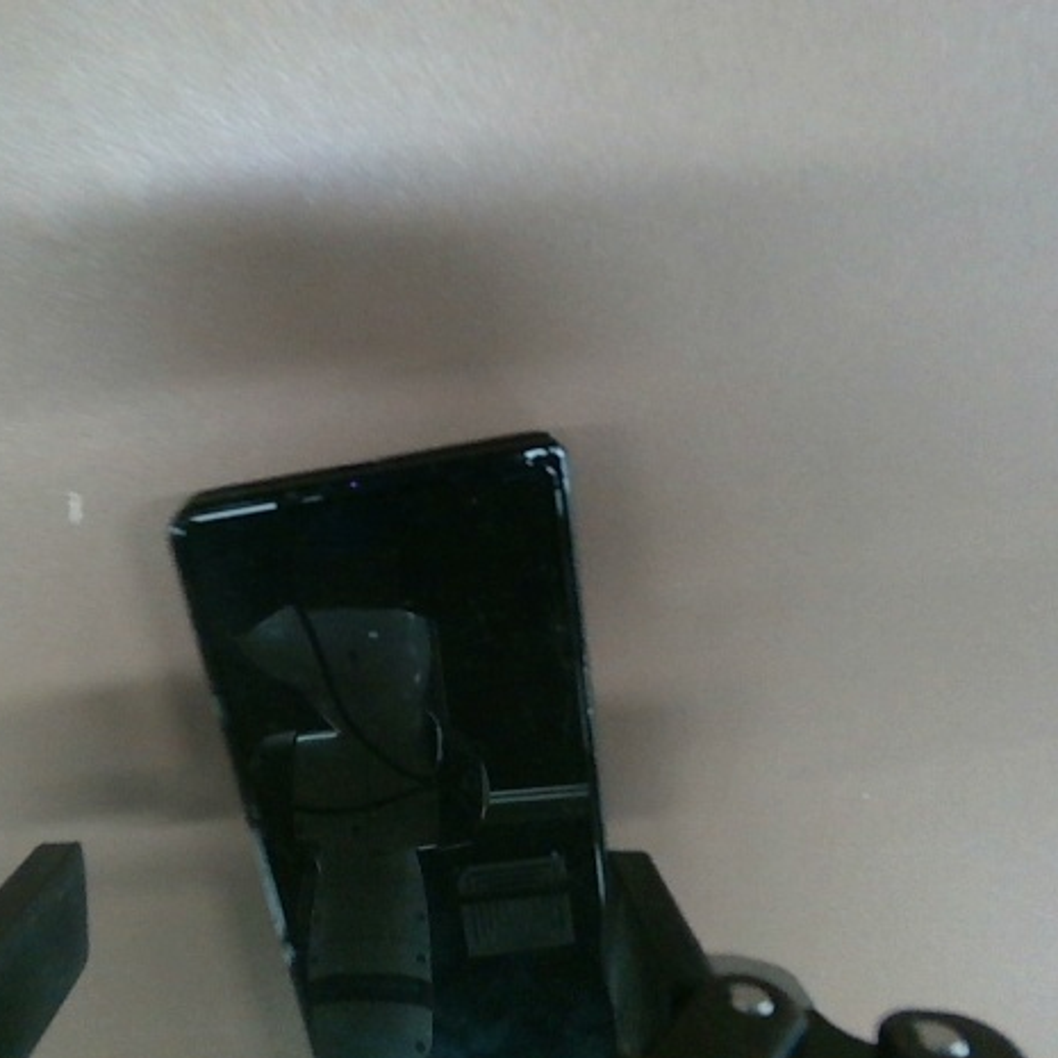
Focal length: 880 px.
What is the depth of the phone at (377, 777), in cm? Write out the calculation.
Real size: about 6.9 cm
Opposite edges: (241, 790), (592, 757)
Size in the image = sqrt((592 - 241)^2 + (790 - 757)^2) = 353 px
Distance from the camera = focal length * real size / size in the image = 880 * 6.9 / 353 = 17.2 cm
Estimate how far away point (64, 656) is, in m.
0.169
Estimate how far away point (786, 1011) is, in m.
0.102
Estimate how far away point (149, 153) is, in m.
0.138
